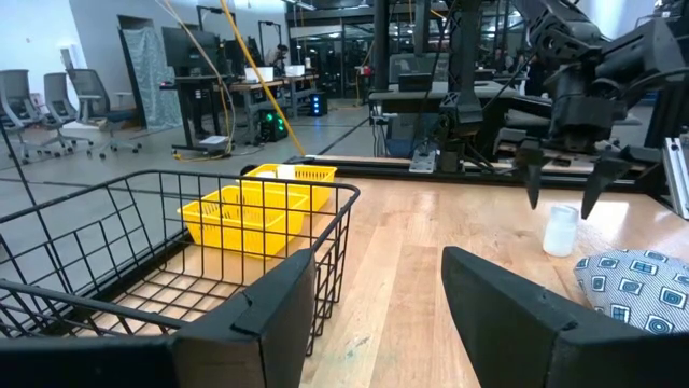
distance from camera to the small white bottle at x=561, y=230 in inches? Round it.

18

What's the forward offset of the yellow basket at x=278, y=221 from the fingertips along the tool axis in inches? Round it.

13

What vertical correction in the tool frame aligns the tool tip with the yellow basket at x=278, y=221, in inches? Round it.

down by 5

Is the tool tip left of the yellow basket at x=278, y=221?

no

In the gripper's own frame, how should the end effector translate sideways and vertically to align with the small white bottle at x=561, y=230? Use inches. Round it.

right by 11 and down by 5

